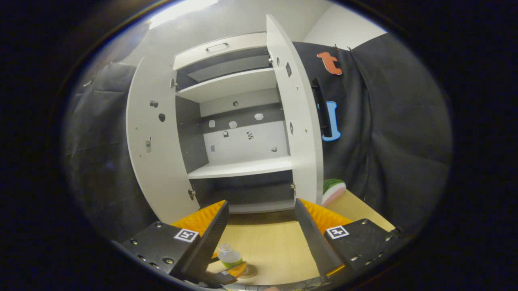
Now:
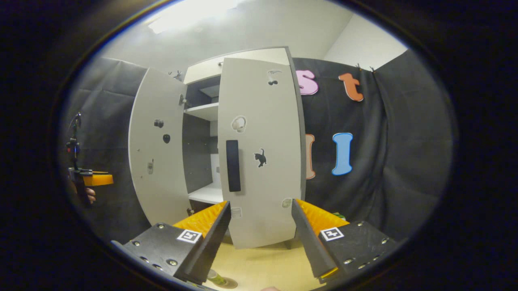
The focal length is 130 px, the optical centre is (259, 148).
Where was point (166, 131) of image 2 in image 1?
[161, 110]
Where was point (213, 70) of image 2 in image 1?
[200, 55]
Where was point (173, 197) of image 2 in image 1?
[172, 177]
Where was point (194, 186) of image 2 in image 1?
[191, 167]
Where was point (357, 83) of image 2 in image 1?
[335, 60]
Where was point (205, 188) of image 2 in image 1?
[203, 167]
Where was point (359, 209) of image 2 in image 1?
[356, 176]
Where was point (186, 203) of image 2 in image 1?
[186, 183]
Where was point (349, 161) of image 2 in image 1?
[336, 127]
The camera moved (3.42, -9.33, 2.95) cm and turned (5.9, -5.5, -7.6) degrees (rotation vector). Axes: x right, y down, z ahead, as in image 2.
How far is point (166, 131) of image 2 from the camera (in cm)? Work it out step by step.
Same point in image 1: (161, 110)
Lens distortion: too large to triangulate
Depth ≈ 39.1 cm
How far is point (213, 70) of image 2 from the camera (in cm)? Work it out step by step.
Same point in image 1: (200, 55)
Lens distortion: too large to triangulate
Depth ≈ 45.9 cm
